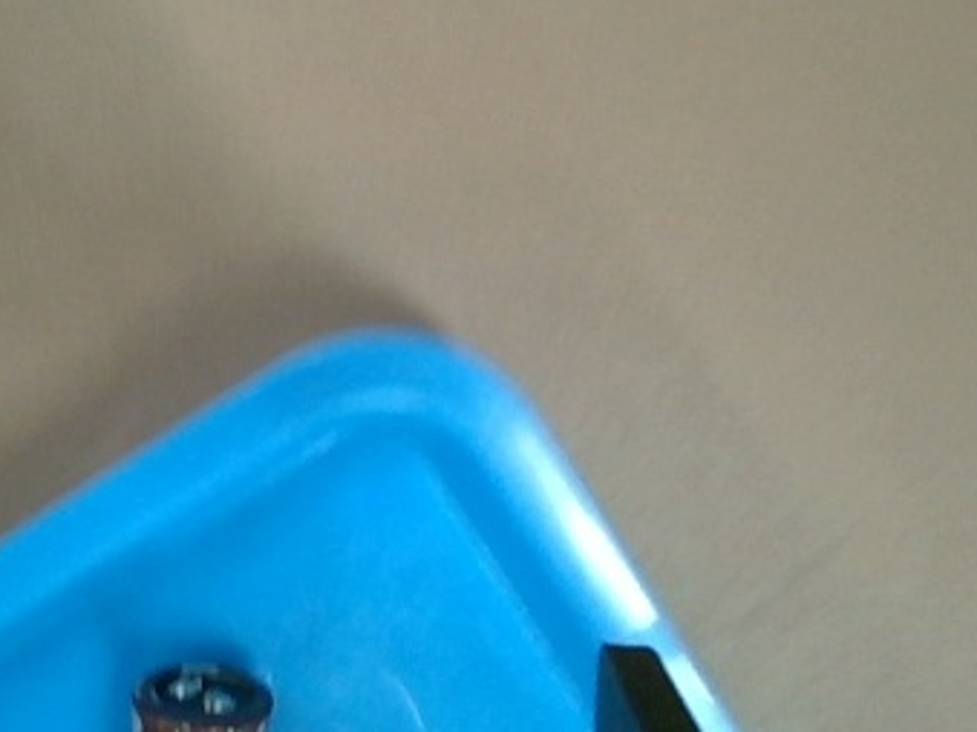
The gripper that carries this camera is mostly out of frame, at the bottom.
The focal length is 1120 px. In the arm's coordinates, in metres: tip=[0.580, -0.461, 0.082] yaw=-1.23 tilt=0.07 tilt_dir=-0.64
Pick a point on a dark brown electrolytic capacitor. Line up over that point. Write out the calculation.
Dark brown electrolytic capacitor: at (203, 716)
Where the gripper would land: (270, 561)
Gap right in the image ≈ -0.013 m
Gap up in the image ≈ -0.023 m
Image right, in the arm's axes = (cos(yaw), sin(yaw)) = (cos(-1.23), sin(-1.23)) = (0.334, -0.942)
Image up, in the arm's axes = (-sin(yaw), cos(yaw)) = (0.942, 0.334)
Move = gap right * image right + gap up * image up = -0.013 * (0.334, -0.942) + (-0.023) * (0.942, 0.334) = (-0.026, 0.005) m
Target = tip + move = (0.580, -0.461) + (-0.026, 0.005) = (0.554, -0.456) m
Length of the move = sqrt((-0.026)^2 + 0.005^2) = 0.026 m
Lined up before moving (within 0.02 m)? 0.026 >= 0.02, so no
